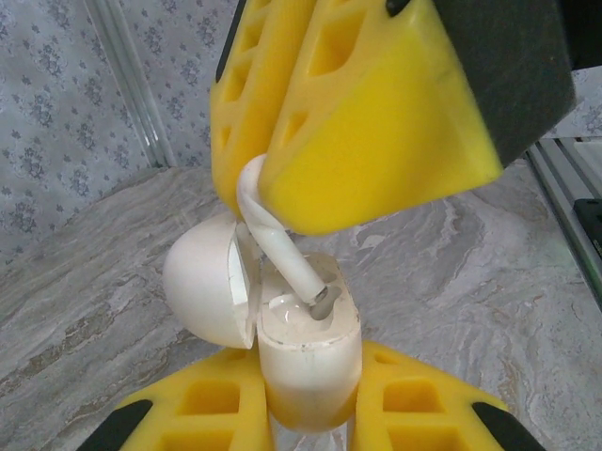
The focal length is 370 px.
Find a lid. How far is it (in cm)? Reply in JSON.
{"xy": [212, 287], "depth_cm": 6.3}
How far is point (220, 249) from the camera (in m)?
0.067
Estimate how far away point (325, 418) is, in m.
0.068
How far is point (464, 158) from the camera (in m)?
0.060
